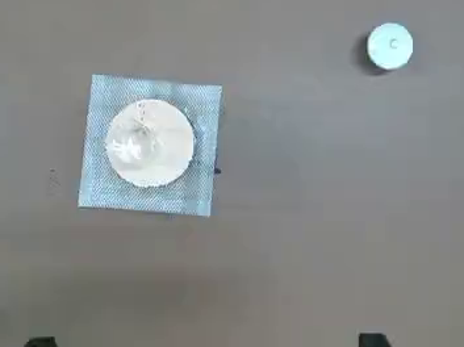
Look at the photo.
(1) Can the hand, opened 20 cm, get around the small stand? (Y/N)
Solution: Y
